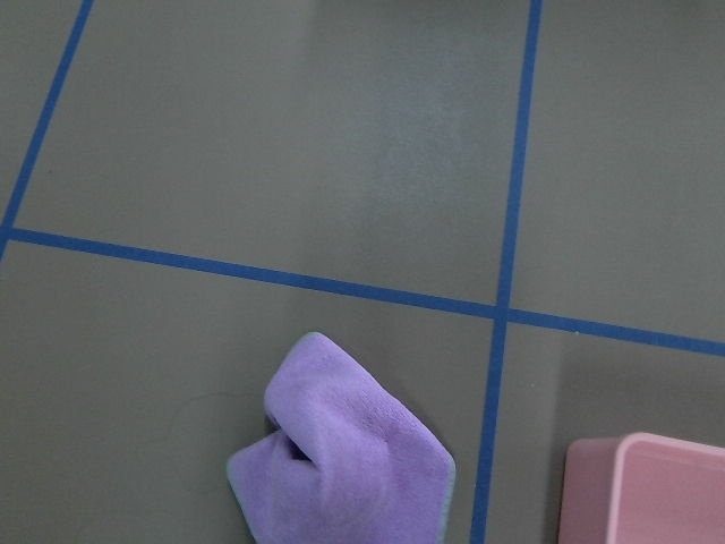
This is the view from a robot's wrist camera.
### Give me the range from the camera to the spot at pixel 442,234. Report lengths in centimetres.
Maybe 41.1 centimetres.

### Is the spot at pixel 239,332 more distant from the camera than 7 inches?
yes

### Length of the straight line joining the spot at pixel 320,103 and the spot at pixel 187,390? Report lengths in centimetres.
Just about 25.3 centimetres.

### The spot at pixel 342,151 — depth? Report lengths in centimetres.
Roughly 43.0 centimetres from the viewpoint.

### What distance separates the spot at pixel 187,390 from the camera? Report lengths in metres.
It's roughly 0.388 metres from the lens.

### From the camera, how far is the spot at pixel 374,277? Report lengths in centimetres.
Somewhere near 40.4 centimetres.

